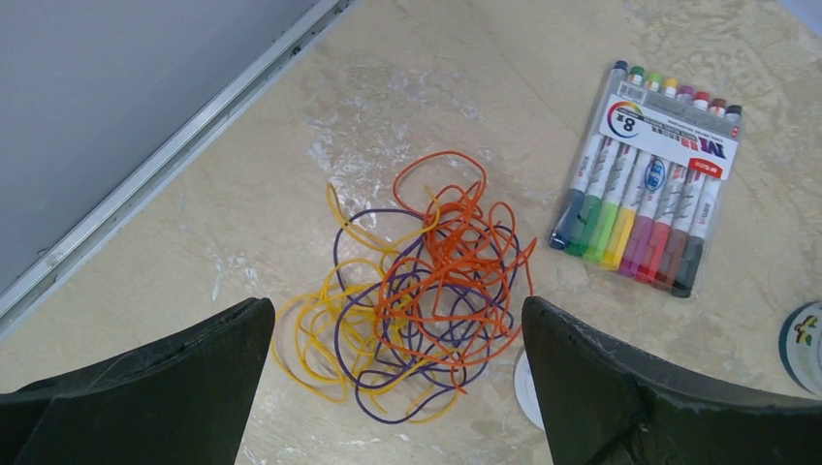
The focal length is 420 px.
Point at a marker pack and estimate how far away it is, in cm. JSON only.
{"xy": [635, 225], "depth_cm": 27.5}
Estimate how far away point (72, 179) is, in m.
0.28
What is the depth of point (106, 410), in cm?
6.8
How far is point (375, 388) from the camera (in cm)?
27.3
